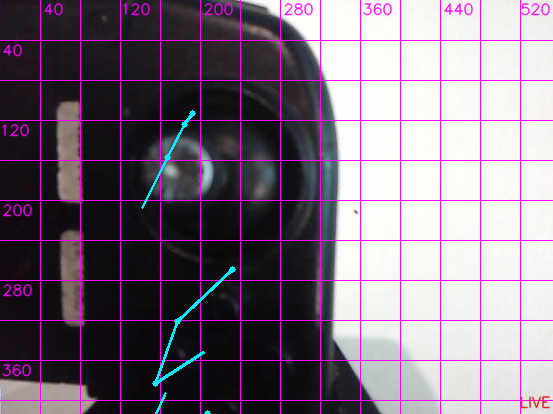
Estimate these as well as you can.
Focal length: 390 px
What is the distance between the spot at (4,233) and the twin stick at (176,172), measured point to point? approx 4.7 cm
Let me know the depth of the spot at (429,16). The camera is 9.1 cm from the spot at (429,16).
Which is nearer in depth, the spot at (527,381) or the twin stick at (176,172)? Looks like the twin stick at (176,172).
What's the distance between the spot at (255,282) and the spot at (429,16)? roughly 7.2 cm
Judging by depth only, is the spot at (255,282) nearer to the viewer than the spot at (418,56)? yes
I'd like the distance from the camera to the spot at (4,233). Roughly 8.5 cm.
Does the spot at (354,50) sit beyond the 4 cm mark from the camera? yes
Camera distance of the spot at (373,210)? It's 10.3 cm away.
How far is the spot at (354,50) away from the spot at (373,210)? It comes to 4.0 cm.
